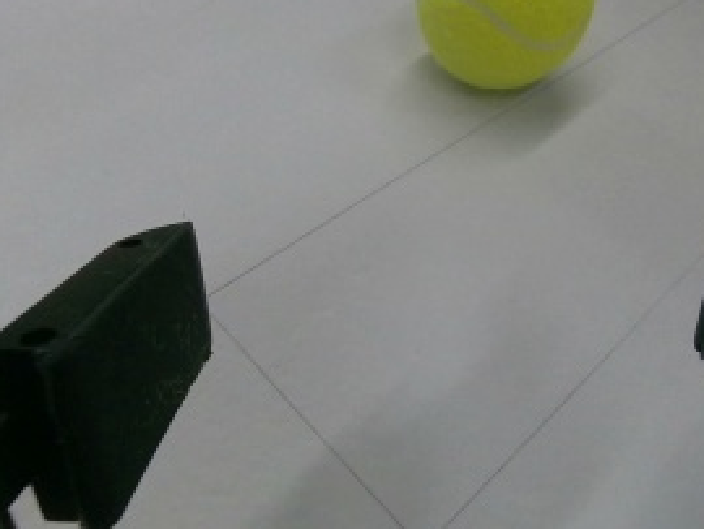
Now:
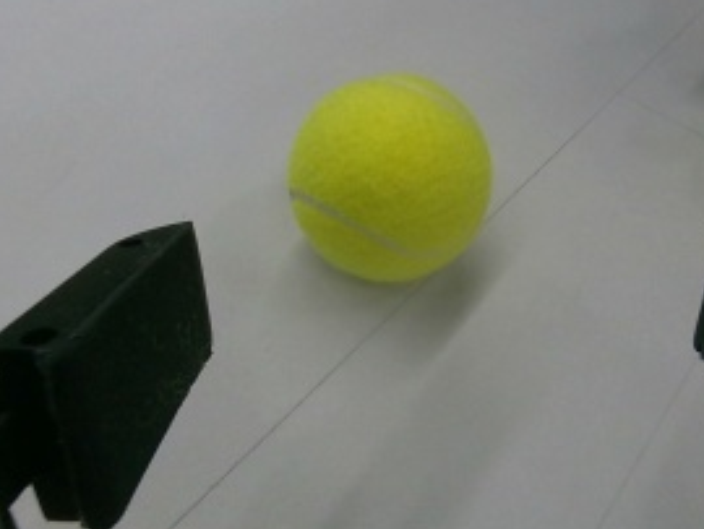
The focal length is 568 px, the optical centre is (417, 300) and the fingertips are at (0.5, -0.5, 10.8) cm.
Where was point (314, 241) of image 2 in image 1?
[435, 48]
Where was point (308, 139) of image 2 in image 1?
out of view
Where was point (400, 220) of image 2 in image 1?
out of view
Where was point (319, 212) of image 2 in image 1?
out of view
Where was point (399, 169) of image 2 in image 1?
out of view
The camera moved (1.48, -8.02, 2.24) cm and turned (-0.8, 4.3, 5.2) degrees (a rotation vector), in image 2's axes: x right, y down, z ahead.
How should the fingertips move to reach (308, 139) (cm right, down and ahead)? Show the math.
Match in image 1: out of view, so can't triangulate
Estimated depth ≈ 16.7 cm
Right of the camera = (x − centre x) × depth / focal length = (308 − 417) × 16.7 / 568 = -3.2 cm
Down from the camera = (y − centre y) × depth / focal length = (139 − 300) × 16.7 / 568 = -4.7 cm
Offset = (right, down, depth) − fingertips = (-3.2, -4.7, 16.7) − (0.5, -0.5, 10.8) = (-3.7, -4.2, 5.9) cm
Between the fingers? no
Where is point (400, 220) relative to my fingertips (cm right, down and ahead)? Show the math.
Match in image 1: out of view, so can't triangulate
Estimated depth ≈ 16.2 cm
Right of the camera = (x − centre x) × depth / focal length = (400 − 417) × 16.2 / 568 = -0.5 cm
Down from the camera = (y − centre y) × depth / focal length = (220 − 300) × 16.2 / 568 = -2.3 cm
Offset = (right, down, depth) − fingertips = (-0.5, -2.3, 16.2) − (0.5, -0.5, 10.8) = (-1.0, -1.8, 5.4) cm
Between the fingers? no
